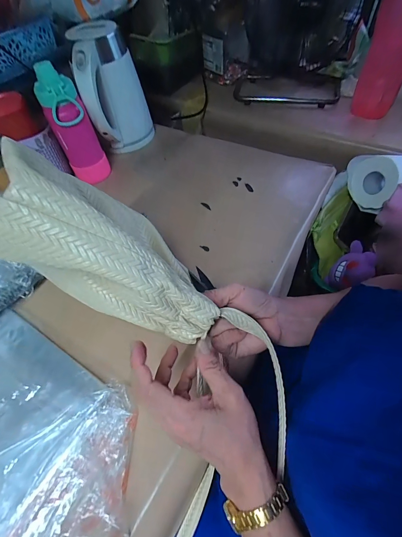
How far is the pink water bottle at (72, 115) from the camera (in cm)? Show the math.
Edges: (40, 61), (99, 182)
True size ≈ 26.3 cm
Apparent size = √((99 − 40)² + (182 − 61)²) = 135 px
Focal length ≈ 280 px
Distance = focal length × true size / apparent size = 280 × 26.3 / 135 = 54.5 cm
